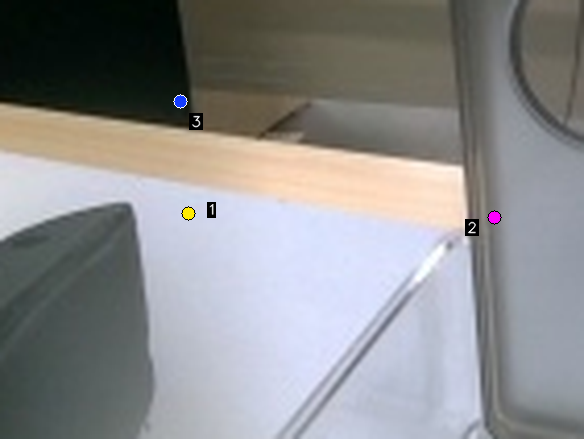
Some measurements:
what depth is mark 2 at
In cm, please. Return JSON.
{"estimate_cm": 25.3}
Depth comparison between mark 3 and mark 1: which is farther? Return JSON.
{"estimate": "mark 3"}
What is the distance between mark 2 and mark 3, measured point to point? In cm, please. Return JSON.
{"estimate_cm": 131.3}
